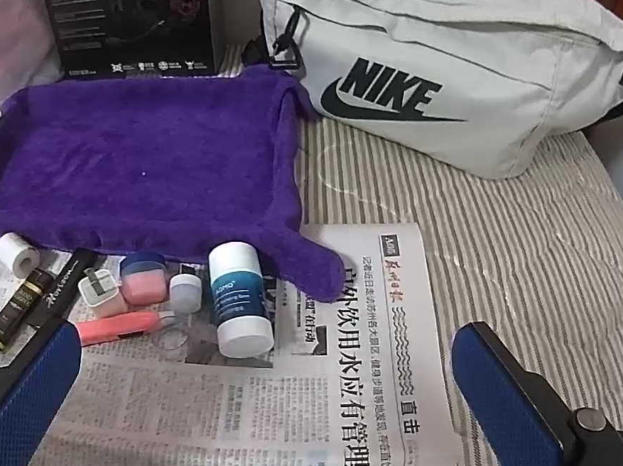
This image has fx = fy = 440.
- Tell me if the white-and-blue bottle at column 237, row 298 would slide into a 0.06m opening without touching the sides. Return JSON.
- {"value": true}
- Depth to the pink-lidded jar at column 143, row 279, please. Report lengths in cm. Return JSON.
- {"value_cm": 30.3}
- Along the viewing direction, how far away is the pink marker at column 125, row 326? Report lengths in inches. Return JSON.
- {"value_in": 11.2}
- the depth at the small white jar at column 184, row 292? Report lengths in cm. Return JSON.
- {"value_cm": 29.7}
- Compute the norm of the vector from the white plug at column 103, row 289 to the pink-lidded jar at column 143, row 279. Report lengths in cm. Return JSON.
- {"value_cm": 3.1}
